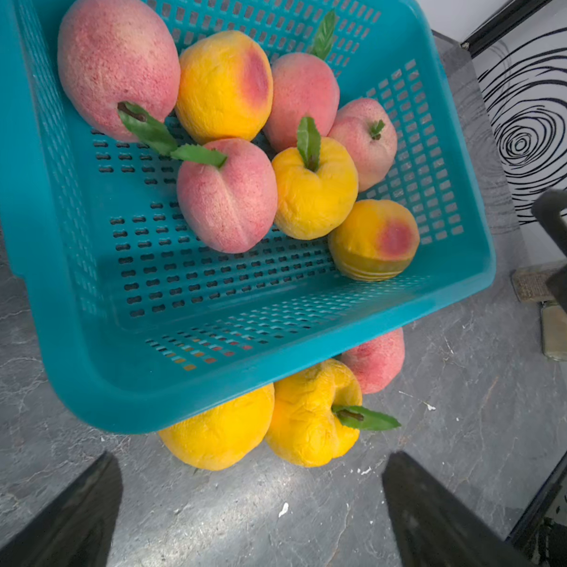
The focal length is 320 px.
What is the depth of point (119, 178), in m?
0.231
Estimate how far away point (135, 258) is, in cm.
22.7
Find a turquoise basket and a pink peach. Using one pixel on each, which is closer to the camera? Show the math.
Turquoise basket: pixel (171, 325), depth ≈ 23.0 cm
Pink peach: pixel (117, 57), depth ≈ 17.4 cm
Comparison: 17.4 < 23.0
Closer: pink peach
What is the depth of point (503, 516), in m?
0.409
